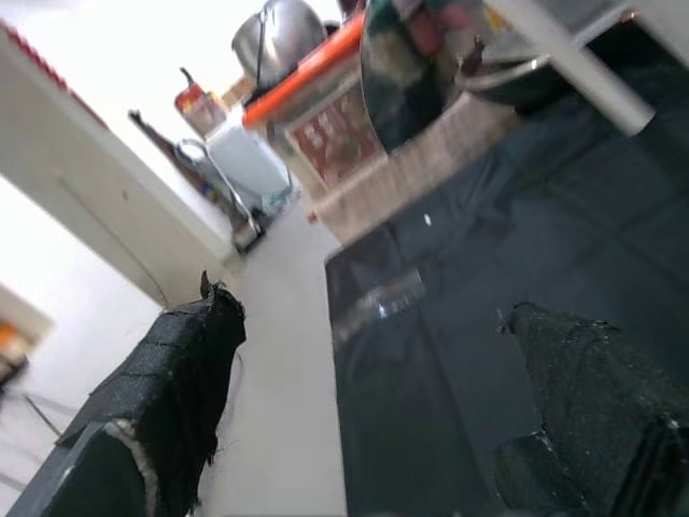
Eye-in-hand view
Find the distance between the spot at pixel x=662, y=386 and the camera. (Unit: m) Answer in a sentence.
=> The depth is 0.065 m.
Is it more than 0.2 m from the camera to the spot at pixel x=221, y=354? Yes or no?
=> no
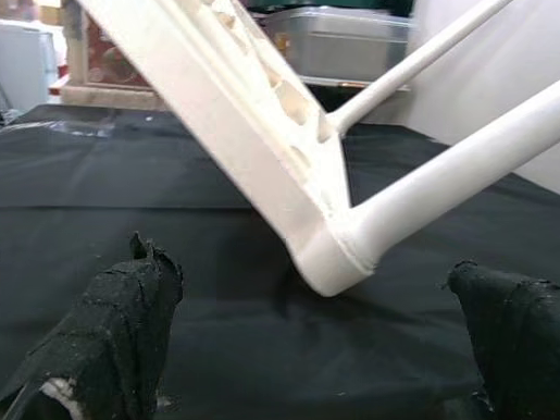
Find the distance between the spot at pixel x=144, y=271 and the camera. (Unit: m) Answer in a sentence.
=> The depth is 0.087 m.
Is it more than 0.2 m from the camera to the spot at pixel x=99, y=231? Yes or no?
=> yes
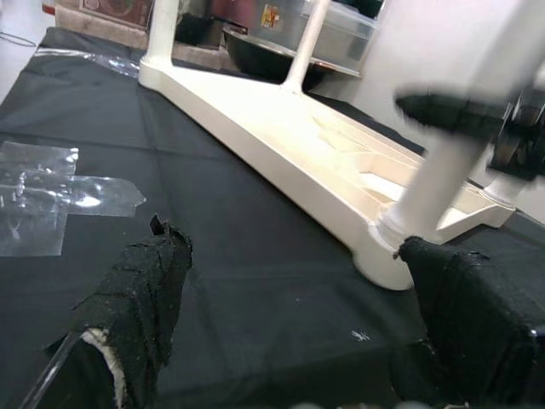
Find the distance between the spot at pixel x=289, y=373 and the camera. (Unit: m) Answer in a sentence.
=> The depth is 0.198 m.
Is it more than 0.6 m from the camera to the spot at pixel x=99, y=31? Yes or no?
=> yes
